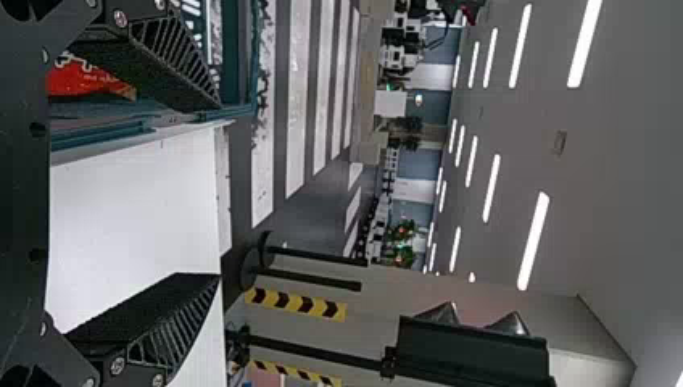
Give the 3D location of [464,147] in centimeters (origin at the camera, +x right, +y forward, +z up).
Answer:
(336.5, 954.8, 121.4)

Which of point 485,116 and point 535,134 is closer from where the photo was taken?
point 535,134

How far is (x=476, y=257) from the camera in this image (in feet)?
22.040

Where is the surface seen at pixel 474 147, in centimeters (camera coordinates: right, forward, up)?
(313.3, 823.9, 104.8)

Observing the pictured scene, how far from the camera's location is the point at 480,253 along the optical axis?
640.4cm

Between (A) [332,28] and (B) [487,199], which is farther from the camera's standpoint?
(B) [487,199]

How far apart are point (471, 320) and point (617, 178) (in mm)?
1568

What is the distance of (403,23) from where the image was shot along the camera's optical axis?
27.511 feet

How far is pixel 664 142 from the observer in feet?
7.308

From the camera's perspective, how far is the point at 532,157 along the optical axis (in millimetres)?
4485

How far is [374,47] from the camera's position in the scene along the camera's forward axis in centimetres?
708.8

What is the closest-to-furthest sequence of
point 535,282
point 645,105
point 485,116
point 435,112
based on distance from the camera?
point 645,105, point 535,282, point 485,116, point 435,112

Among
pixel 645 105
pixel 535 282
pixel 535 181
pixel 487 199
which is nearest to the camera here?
pixel 645 105

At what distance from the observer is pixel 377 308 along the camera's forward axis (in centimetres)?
264.7

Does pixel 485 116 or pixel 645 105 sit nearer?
pixel 645 105

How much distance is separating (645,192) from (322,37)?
324.2 cm

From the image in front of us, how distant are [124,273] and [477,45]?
34.928 ft

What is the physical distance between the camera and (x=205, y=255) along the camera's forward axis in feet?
2.168

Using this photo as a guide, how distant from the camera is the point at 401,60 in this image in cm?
871.5

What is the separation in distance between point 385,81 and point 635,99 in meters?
7.137

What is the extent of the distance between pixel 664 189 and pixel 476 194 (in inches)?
212.99

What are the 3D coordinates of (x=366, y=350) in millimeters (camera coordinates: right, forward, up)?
(184, 2590, -1182)

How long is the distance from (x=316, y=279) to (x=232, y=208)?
785mm
